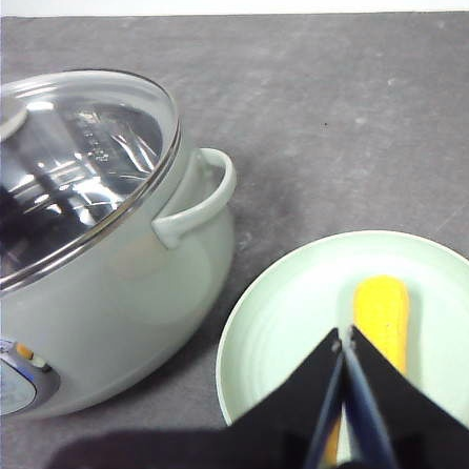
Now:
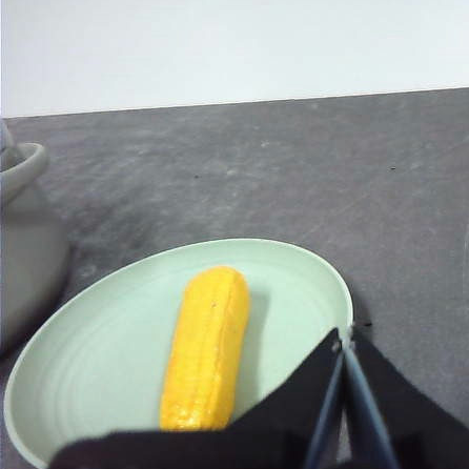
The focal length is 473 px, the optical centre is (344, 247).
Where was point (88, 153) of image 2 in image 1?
[211, 77]
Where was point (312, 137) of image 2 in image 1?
[443, 75]
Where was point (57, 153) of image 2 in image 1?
[178, 73]
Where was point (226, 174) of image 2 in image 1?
[356, 123]
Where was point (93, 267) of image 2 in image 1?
[248, 235]
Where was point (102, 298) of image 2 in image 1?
[273, 284]
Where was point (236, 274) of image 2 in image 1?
[400, 286]
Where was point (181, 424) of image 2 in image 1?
hidden
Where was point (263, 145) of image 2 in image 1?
[390, 83]
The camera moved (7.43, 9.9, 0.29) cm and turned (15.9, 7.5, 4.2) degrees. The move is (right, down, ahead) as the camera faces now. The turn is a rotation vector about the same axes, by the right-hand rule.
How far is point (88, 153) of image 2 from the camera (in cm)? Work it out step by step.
In image 1: (211, 77)
Lens distortion: small
Without the rotation = (211, 77) rotated by (-15.9, -7.5, -4.2) degrees = (143, 223)
Shift in y = 223 − 153 = 70 px
Pixels from centre = 223 − 247 = -24 px
Depth = (focal length × move down − pixels from centre × move ahead) / shift = (473 × 9.9 − (-24) × 0.29) / 70 = (4682.7 − (-6.96)) / 70 = 4689.66 / 70 = 67.0 cm
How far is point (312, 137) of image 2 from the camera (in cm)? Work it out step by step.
In image 1: (443, 75)
Lens distortion: small
Without the rotation = (443, 75) rotated by (-15.9, -7.5, -4.2) degrees = (368, 211)
Shift in y = 211 − 137 = 74 px
Pixels from centre = 211 − 247 = -36 px
Depth = (focal length × move down − pixels from centre × move ahead) / shift = (473 × 9.9 − (-36) × 0.29) / 74 = (4682.7 − (-10.44)) / 74 = 4693.14 / 74 = 63.4 cm
